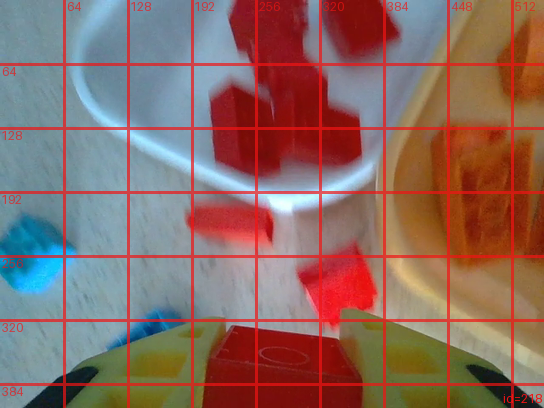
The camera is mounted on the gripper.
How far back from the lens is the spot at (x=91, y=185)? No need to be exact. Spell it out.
Twenty-one centimetres.
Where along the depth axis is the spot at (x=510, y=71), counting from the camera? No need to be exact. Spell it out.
Nineteen centimetres.
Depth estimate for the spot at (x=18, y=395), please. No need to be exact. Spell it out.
Eighteen centimetres.
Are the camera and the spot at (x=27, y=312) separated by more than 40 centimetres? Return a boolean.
False
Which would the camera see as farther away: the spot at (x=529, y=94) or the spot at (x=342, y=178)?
The spot at (x=529, y=94).
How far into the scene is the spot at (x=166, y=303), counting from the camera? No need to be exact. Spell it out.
Nineteen centimetres.
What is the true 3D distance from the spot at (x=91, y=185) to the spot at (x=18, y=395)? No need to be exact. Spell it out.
Twelve centimetres.
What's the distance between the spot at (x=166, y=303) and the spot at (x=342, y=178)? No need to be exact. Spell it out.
Thirteen centimetres.
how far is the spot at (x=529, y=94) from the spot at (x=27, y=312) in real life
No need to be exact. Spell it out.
Thirty-two centimetres.
